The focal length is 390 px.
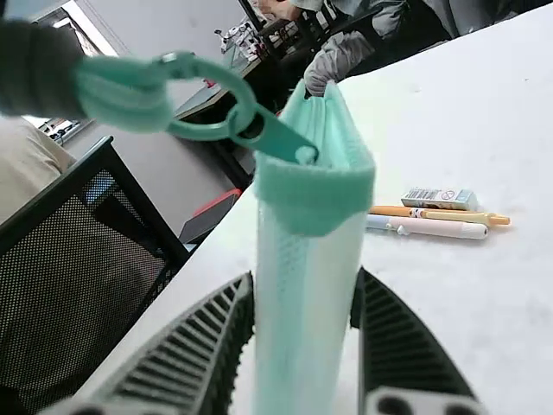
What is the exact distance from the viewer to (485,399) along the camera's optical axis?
192 mm

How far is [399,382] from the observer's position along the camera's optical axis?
8.4 cm

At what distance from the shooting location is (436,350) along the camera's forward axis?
0.091m

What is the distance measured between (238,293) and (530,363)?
0.531 ft

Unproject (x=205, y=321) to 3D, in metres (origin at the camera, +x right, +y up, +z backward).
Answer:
(-0.019, -0.030, -0.102)

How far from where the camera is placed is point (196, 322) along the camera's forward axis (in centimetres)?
10.1

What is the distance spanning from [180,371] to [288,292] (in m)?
0.036

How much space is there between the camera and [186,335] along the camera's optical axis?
0.316ft

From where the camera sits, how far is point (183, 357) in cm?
9.0

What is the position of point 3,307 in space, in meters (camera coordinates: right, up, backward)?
(-0.392, -0.145, -0.555)

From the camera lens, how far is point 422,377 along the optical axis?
8.5 cm

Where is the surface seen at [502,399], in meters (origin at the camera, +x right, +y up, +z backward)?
(0.107, -0.093, -0.186)

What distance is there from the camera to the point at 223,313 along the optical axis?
105mm

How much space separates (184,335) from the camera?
0.096 meters
